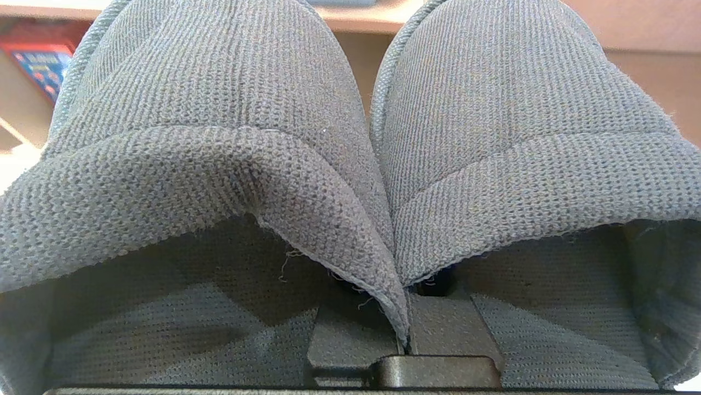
If you measured from the camera, would the point at <42, 71> or the point at <364, 21> be closer?
Answer: The point at <364, 21>
Depth reading at the point at <630, 59>?
Answer: 108.1 cm
Please estimate how far the point at <42, 71> lies from the point at <364, 21>.
Answer: 70.5 cm
